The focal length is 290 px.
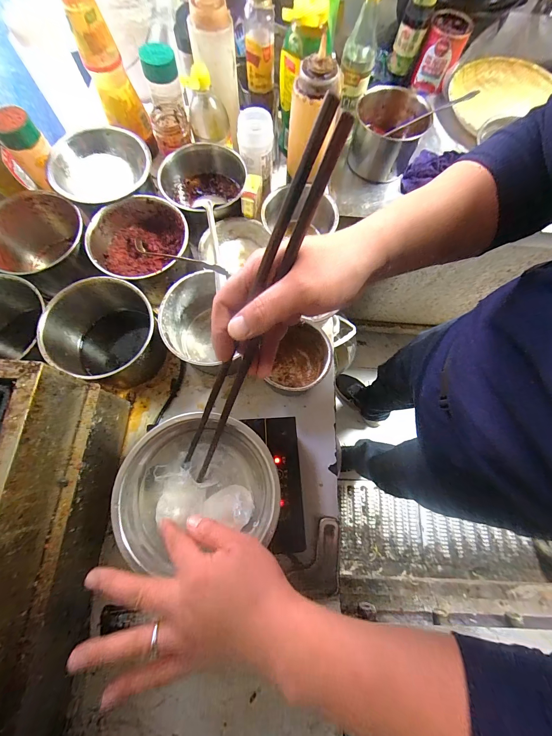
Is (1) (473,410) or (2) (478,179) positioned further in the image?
(1) (473,410)

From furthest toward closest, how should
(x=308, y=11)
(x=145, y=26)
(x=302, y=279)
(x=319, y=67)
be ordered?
(x=145, y=26), (x=308, y=11), (x=319, y=67), (x=302, y=279)

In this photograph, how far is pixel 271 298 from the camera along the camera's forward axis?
210 millimetres

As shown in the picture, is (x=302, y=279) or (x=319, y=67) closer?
(x=302, y=279)

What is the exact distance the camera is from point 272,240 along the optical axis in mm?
207

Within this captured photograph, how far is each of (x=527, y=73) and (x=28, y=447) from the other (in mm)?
1391

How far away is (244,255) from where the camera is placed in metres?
0.560

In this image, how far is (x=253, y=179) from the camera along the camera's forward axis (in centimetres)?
48.3

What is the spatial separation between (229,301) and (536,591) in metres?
1.148

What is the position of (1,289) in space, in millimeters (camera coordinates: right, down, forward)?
(-439, -126, 470)

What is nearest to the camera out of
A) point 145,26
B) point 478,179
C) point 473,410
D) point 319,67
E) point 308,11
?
point 478,179

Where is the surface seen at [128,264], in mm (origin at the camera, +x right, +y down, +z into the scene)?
(-251, -176, 501)

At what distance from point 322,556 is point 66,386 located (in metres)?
0.409

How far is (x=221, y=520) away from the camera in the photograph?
363mm

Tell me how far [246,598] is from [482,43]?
4.397 feet

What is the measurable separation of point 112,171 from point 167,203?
6.28 inches

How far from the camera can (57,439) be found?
33.4 cm

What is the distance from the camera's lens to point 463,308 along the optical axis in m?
1.103

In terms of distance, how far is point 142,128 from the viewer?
0.586 m

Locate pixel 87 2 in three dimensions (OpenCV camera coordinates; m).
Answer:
(-0.273, -0.527, 0.424)

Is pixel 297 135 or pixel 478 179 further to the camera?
pixel 297 135

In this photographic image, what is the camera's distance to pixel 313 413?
50.4 centimetres

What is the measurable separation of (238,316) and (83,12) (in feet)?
1.883
